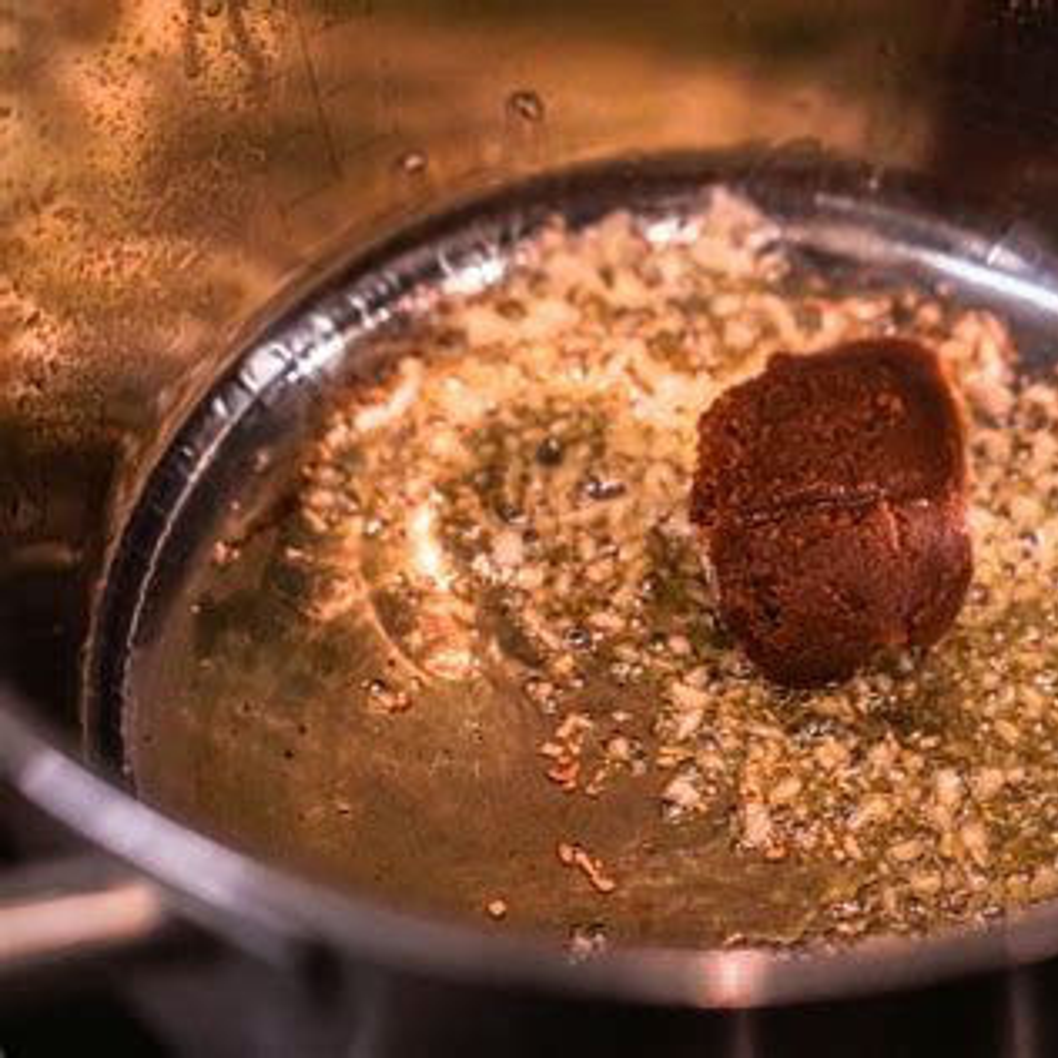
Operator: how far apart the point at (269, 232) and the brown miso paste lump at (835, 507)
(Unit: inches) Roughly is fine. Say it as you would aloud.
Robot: four inches
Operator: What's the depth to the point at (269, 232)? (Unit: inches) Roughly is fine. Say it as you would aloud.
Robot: twenty inches
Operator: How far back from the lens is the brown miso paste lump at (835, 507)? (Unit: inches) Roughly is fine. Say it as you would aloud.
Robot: eighteen inches
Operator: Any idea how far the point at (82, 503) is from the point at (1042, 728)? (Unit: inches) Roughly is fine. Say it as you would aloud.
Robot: five inches
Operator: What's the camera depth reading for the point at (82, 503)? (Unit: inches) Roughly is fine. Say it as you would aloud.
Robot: nineteen inches
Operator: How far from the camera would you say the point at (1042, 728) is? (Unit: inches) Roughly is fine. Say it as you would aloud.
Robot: eighteen inches
